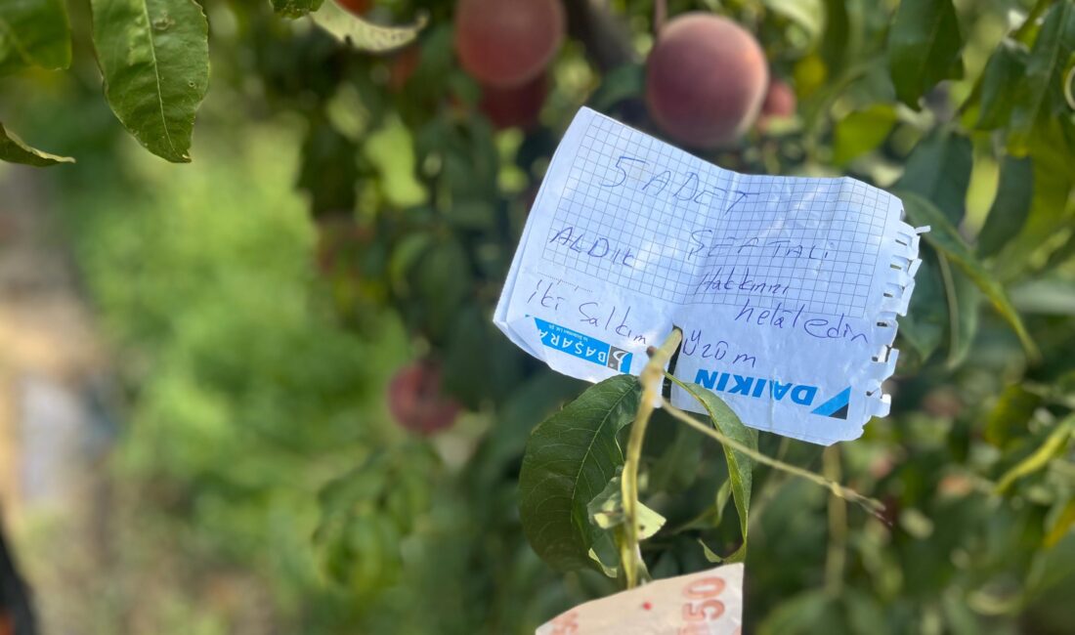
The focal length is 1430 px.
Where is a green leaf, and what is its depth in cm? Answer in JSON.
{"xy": [573, 470], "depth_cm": 52.8}
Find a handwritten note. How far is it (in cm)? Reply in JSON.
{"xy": [712, 279], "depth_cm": 56.1}
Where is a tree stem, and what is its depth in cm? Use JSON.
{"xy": [634, 452], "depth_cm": 47.6}
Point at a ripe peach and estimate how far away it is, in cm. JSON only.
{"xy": [706, 79], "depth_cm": 73.3}
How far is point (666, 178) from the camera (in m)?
0.579
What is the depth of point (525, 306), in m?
0.542
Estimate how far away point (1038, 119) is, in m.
0.627
